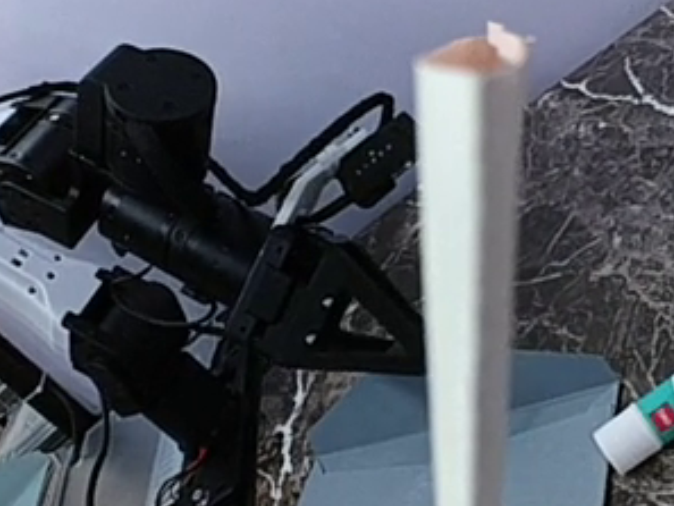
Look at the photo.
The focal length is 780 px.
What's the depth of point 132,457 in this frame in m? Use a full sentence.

The depth of point 132,457 is 0.720 metres.

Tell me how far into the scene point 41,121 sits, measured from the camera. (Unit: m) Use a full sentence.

The scene depth at point 41,121 is 0.447 metres.

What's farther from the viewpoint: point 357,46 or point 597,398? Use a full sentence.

Between point 357,46 and point 597,398, the object deeper in the scene is point 357,46.

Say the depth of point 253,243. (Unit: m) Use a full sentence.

From the lens, point 253,243 is about 0.417 metres away.

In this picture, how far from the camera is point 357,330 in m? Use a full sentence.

Measured from the camera, point 357,330 is 0.474 metres away.

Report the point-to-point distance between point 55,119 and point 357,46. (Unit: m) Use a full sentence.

In the real scene, point 55,119 and point 357,46 are separated by 0.335 metres, point to point.

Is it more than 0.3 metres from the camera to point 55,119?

Yes

